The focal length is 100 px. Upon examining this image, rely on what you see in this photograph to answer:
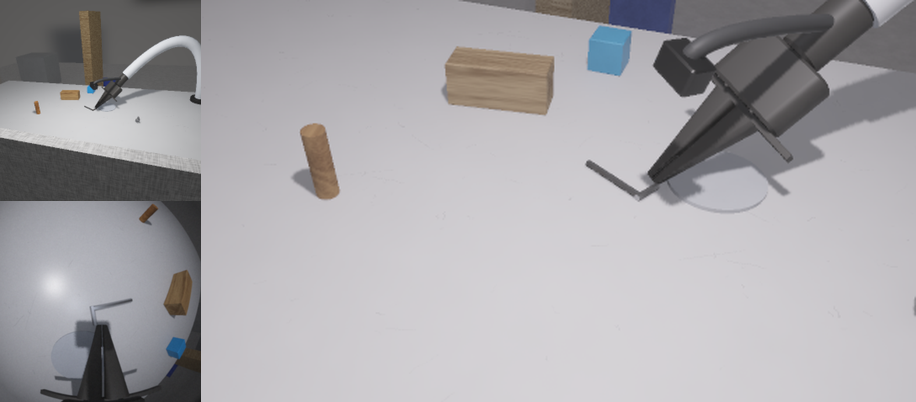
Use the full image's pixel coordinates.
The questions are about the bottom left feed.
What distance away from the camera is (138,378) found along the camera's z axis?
16.1 centimetres

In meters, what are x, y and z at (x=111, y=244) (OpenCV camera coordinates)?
(0.020, -0.099, 0.146)

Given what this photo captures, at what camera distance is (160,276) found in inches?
7.20

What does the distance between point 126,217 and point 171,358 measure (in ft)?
1.327

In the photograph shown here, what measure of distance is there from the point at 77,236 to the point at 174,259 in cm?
29.1

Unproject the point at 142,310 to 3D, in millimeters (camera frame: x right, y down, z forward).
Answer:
(74, 18, 160)

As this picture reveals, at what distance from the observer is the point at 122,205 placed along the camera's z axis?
0.167 meters

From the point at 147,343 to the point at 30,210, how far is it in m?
0.367

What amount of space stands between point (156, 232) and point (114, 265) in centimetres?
21.1

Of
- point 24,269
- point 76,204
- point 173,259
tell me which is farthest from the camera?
point 173,259

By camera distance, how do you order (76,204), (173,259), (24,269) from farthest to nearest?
(173,259)
(76,204)
(24,269)

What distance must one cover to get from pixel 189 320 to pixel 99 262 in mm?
367

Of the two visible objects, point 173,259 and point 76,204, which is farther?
point 173,259

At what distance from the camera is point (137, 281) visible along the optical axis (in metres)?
0.159

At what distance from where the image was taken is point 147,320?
165 millimetres

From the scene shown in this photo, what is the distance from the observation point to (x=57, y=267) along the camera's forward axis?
118mm

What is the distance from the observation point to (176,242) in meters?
0.247

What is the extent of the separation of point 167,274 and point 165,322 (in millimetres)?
117

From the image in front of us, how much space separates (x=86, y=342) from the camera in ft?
0.407

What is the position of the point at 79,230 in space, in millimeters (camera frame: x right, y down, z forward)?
(-34, -120, 128)

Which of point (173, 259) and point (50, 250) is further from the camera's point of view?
point (173, 259)
